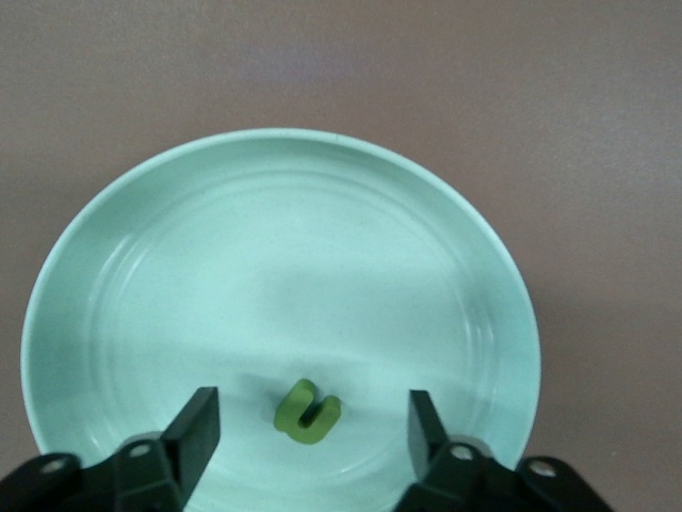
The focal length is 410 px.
Taking depth into account, what's the distance between the green plate at (127, 277) and the spot at (432, 305) (m)?
Answer: 0.124
What's the distance to the green plate at (127, 277) from the camera position (m)?
Answer: 0.164
How far off is the spot at (346, 236) from whoever took this picture (m)?
Answer: 0.166
What's the spatial distance between the spot at (354, 477) and the spot at (546, 441) (m)?
Answer: 0.093
Give me the range from the camera to the spot at (294, 79). Measure in m.
Answer: 0.160
Depth estimate for the spot at (329, 63), please. Measure in m.
Answer: 0.160
Is the spot at (546, 441) more in the foreground than the spot at (310, 166)? True or false?
Answer: false
How far into the scene is the spot at (354, 477), counting from the camera (m)?
Answer: 0.189
